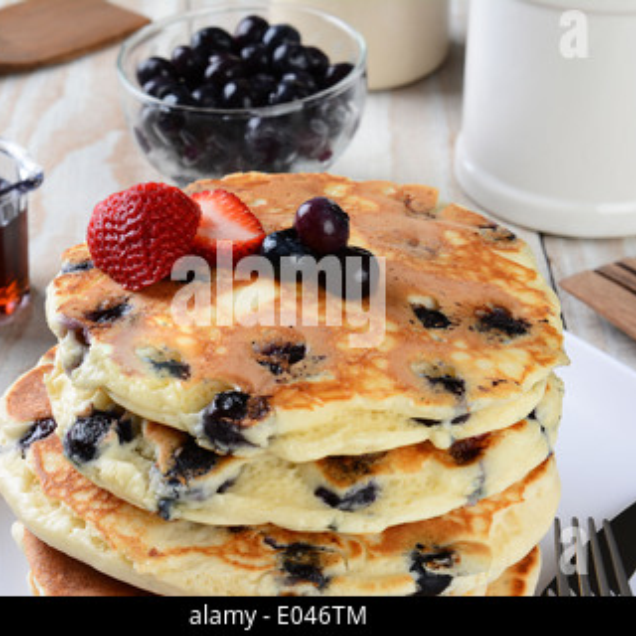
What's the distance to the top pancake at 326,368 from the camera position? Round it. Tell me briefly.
Somewhere near 42 centimeters.
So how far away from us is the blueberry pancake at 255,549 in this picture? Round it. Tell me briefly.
The blueberry pancake at 255,549 sits about 43 centimeters away.
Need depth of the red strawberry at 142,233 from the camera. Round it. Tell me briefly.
44 centimeters, roughly.
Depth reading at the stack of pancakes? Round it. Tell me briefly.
41 centimeters or so.
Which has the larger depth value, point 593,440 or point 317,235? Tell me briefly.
Point 593,440.
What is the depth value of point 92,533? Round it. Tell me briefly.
Around 44 centimeters.
